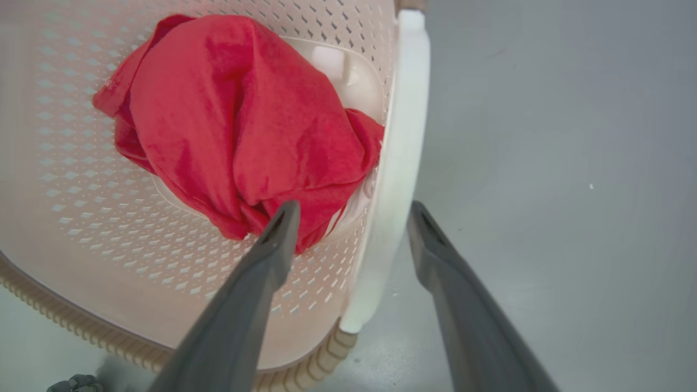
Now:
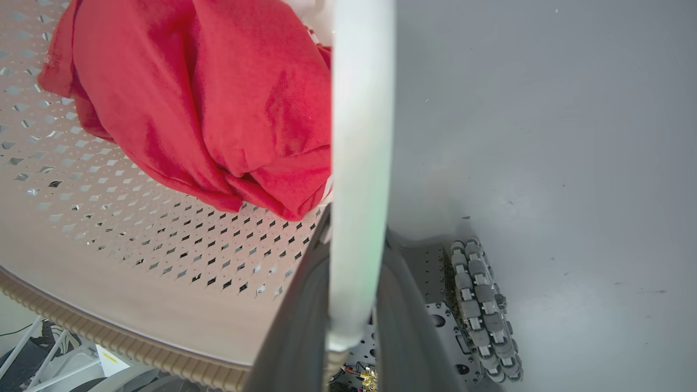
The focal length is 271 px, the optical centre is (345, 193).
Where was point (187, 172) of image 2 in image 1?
moved
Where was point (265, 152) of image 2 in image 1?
moved
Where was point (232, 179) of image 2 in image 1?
moved
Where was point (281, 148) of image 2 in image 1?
moved
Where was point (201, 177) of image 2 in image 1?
moved
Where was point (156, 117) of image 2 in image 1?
moved
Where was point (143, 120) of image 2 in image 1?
moved
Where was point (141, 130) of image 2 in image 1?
moved
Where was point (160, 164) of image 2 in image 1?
moved
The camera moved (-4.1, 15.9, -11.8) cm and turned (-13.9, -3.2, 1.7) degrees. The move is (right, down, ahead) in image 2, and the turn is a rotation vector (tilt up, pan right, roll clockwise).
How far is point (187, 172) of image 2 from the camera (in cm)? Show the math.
In image 1: it moved, so can't triangulate
Depth by eye ≈ 20.9 cm
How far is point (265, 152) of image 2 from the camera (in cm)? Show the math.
In image 1: it moved, so can't triangulate
Depth by eye ≈ 19.6 cm
